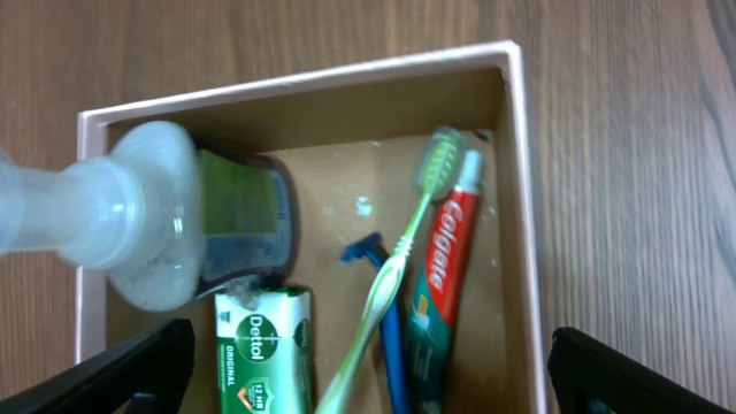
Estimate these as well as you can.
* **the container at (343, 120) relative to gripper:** Left 12 mm; up 29 mm; forward 118 mm
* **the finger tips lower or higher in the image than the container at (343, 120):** Lower
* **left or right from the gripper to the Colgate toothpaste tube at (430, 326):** Right
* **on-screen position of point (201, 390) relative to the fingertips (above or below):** Below
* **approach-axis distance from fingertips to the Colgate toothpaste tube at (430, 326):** 85 mm
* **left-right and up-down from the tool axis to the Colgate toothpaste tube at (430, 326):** Right 34 mm; down 76 mm
